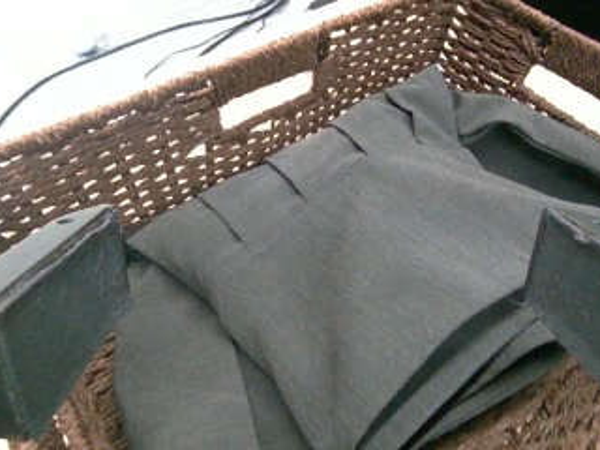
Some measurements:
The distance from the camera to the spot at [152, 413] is 193mm.
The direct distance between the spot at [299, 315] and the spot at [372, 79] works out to 216mm.
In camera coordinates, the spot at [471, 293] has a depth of 185mm.
